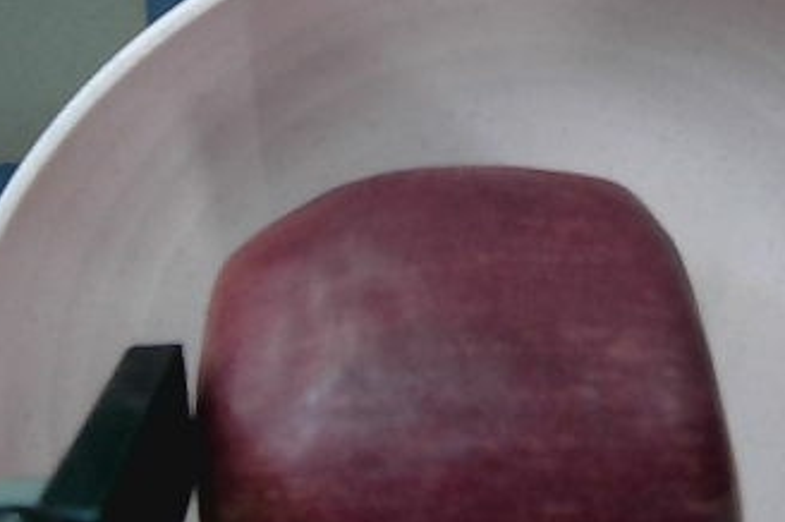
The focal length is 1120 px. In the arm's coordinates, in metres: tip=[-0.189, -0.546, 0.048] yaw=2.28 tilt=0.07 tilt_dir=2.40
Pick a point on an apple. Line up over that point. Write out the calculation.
Apple: pixel (472, 472)
Spot straight below the gripper: (521, 375)
Gap right in the picture: about -0.010 m
Gap up in the picture: about 0.004 m
Picture right, in the arm's axes = (cos(yaw), sin(yaw)) = (cos(2.28), sin(2.28)) = (-0.651, 0.759)
Picture up, in the arm's axes = (-sin(yaw), cos(yaw)) = (-0.759, -0.651)
Move = gap right * picture right + gap up * picture up = -0.010 * (-0.651, 0.759) + 0.004 * (-0.759, -0.651) = (0.003, -0.010) m
New position = tip + move = (-0.189, -0.546) + (0.003, -0.010) = (-0.186, -0.556) m
Length of the move = sqrt(0.003^2 + (-0.010)^2) = 0.010 m
Lined up already (within 0.02 m)? 0.010 < 0.02, so yes
